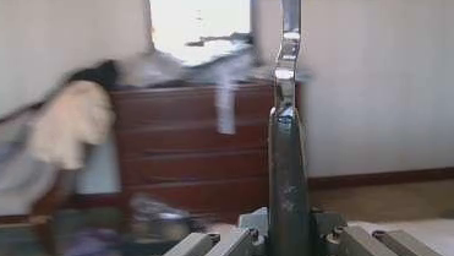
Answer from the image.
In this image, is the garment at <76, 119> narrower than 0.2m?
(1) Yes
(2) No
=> 2
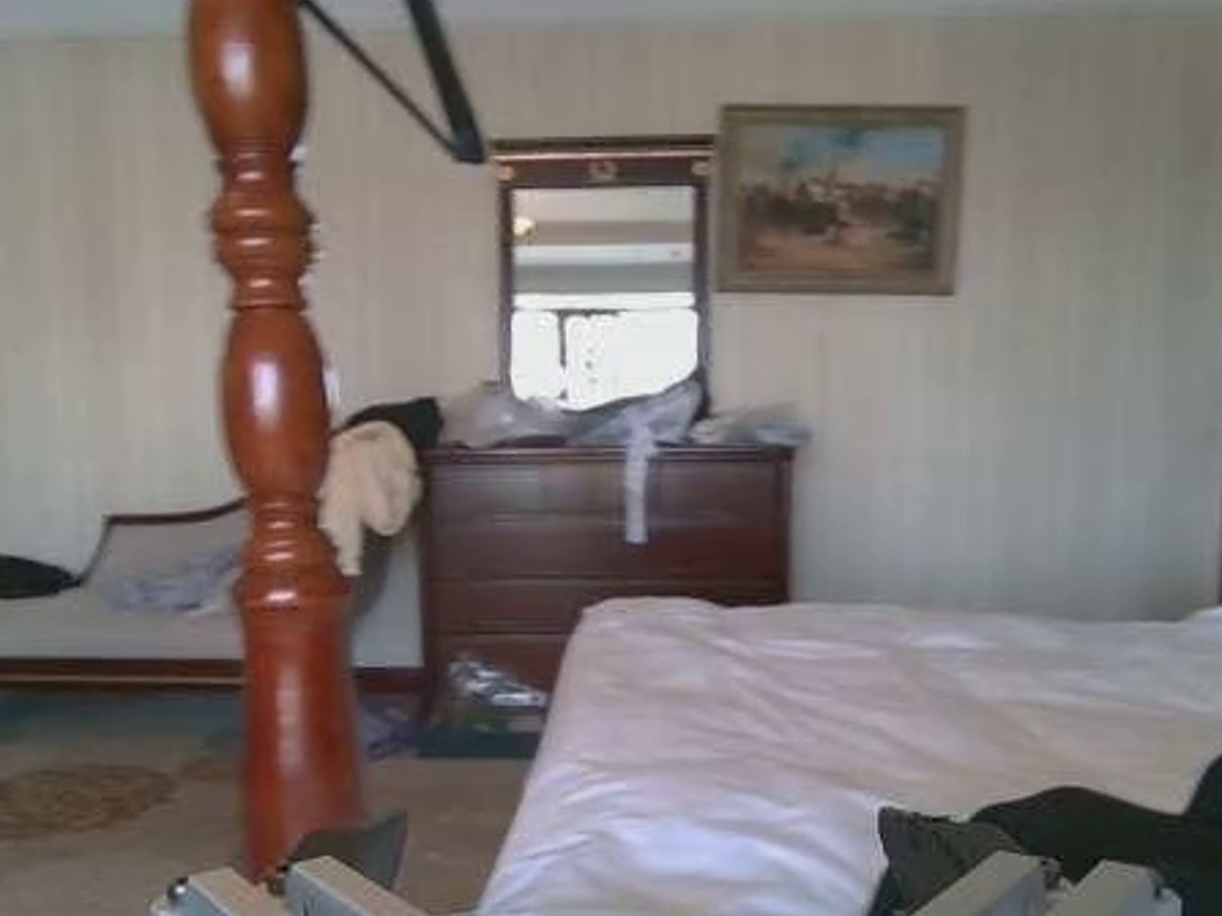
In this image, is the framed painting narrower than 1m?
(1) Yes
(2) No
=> 1
